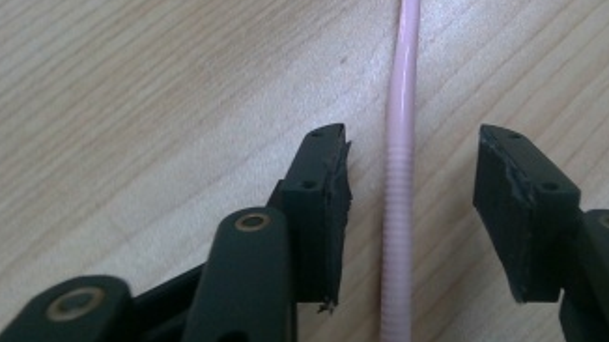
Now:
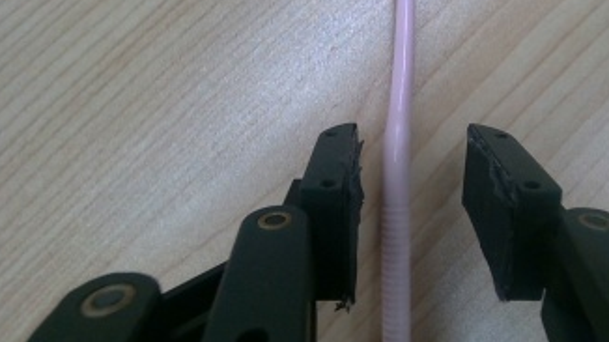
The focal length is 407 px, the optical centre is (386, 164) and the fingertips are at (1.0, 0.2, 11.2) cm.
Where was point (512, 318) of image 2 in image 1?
[529, 322]
